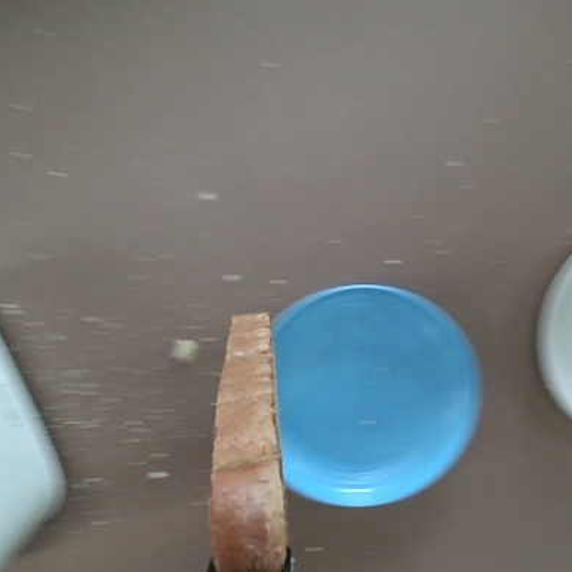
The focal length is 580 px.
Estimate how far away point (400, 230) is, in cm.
47.9
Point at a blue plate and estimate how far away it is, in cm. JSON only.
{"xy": [375, 363], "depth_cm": 49.8}
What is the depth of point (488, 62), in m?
0.449
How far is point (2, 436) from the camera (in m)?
0.450
